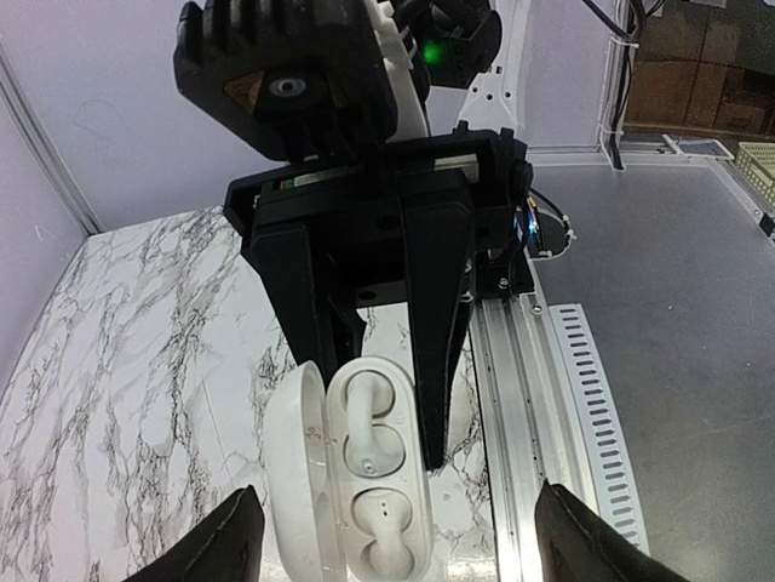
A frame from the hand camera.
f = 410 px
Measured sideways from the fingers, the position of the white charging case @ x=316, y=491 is 0.02 metres left.
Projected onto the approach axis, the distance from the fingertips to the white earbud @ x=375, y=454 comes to 0.01 metres.
